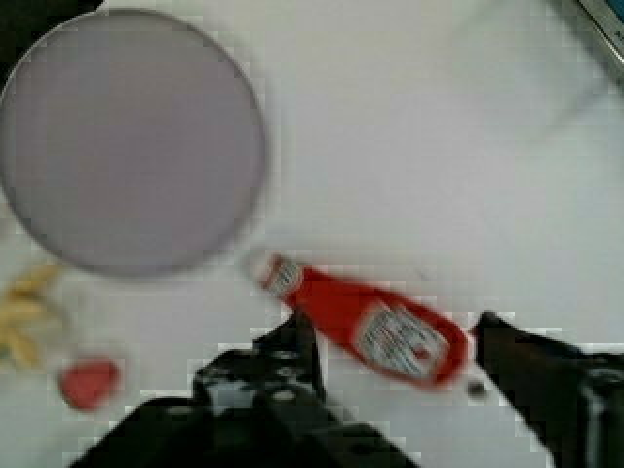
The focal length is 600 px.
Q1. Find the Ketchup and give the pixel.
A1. x=367, y=326

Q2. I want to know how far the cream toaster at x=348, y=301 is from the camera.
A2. Not found

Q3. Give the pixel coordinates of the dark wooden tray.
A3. Not in view

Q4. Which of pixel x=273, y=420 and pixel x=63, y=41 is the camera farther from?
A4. Pixel x=63, y=41

